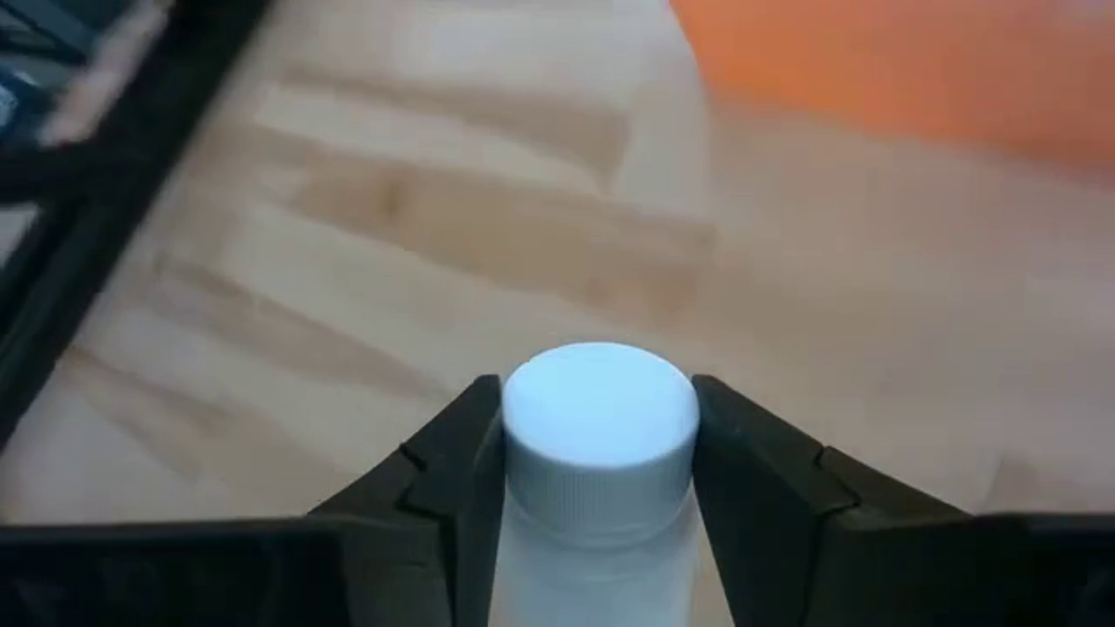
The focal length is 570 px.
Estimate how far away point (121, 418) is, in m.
0.287
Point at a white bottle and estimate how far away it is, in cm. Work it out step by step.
Position in the image: (598, 540)
Edges: (509, 484), (688, 486)
Size in the image = sqrt((688 - 509)^2 + (486 - 484)^2) = 179 px
True size: about 2.9 cm
Distance = focal length * true size / size in the image = 570 * 2.9 / 179 = 9.2 cm
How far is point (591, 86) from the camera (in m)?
0.242
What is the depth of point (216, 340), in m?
0.279
